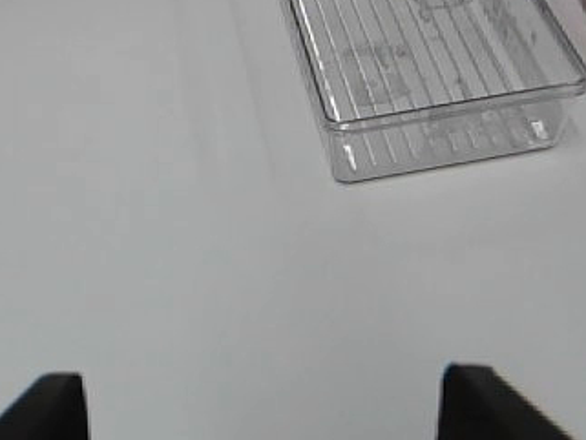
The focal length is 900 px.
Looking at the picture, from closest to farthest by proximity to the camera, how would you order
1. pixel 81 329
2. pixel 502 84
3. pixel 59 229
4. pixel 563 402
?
pixel 563 402 → pixel 81 329 → pixel 59 229 → pixel 502 84

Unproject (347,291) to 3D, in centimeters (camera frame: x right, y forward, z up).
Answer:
(2.6, 43.0, -3.4)

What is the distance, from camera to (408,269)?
0.438 metres

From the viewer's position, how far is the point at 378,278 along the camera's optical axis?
0.435 metres

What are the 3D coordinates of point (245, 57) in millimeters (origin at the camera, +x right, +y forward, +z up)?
(-29, 541, 98)

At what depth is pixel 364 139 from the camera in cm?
45.9

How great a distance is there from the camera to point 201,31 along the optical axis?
559mm

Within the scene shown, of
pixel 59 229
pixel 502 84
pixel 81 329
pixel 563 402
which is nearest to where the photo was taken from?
pixel 563 402

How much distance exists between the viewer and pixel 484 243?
44.6 cm

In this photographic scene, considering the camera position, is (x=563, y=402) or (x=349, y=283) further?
(x=349, y=283)

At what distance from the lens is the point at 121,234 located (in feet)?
1.502

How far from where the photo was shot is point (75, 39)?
0.558 metres

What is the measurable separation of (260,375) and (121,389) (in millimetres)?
62

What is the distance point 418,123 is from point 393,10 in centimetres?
14.2

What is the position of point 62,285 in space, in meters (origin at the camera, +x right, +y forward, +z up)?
(-0.113, 0.438, -0.032)

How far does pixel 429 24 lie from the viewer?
1.810 feet

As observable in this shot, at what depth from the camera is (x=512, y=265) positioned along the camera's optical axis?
1.434 ft

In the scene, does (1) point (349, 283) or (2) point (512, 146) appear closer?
(1) point (349, 283)

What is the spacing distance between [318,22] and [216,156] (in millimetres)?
125

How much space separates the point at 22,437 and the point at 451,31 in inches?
19.13

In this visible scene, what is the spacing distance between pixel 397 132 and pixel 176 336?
0.152 meters

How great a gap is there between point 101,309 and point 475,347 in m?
0.175

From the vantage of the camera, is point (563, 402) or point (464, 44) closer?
point (563, 402)
